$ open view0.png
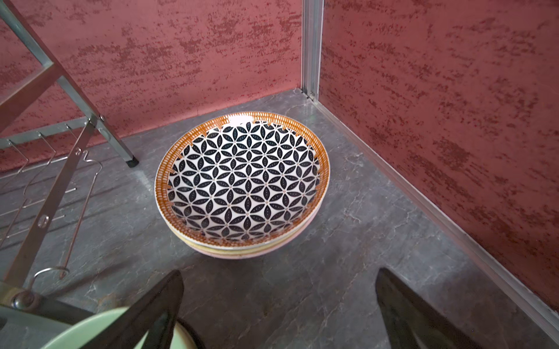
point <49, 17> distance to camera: 28.3 cm.
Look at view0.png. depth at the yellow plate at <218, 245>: 17.1 cm.
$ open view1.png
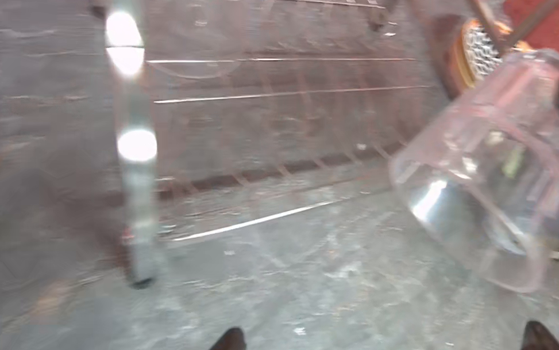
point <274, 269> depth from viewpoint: 34.3 cm.
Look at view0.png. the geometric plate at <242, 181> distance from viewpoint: 25.9 cm.
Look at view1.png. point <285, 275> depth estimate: 34.3 cm.
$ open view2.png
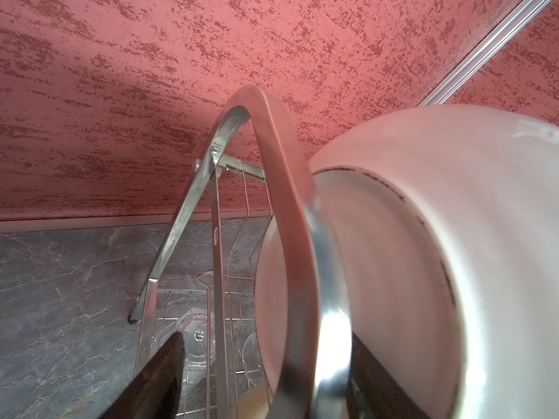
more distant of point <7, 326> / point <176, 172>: Point <176, 172>.
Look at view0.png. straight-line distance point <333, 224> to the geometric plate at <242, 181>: 12.4 cm.
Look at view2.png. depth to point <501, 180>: 7.9 cm.
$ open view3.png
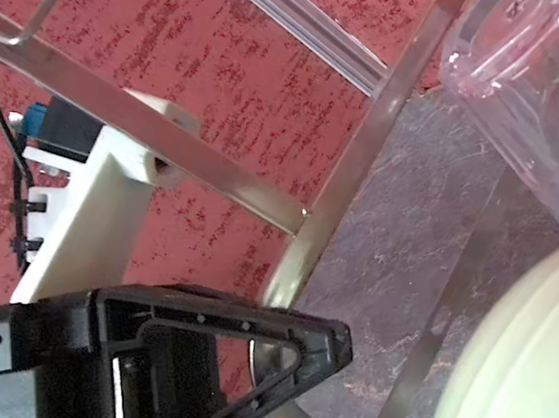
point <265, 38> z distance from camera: 73.8 cm.
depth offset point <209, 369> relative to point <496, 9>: 5.3 cm.
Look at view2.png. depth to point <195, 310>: 44.0 cm.
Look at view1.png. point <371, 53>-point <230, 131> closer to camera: Point <230, 131>.
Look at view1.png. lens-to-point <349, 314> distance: 34.4 cm.
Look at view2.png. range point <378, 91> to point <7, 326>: 75.0 cm.
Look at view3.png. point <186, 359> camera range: 23.5 cm.
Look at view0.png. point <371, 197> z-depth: 25.0 cm.
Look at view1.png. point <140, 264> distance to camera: 28.7 cm.
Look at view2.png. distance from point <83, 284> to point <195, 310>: 18.9 cm.
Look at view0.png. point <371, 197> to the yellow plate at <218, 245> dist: 19.1 cm.
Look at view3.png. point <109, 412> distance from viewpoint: 21.4 cm.
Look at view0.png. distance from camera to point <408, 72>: 26.6 cm.
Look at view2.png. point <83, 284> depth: 35.4 cm.
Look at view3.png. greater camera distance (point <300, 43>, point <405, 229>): Point <300, 43>.
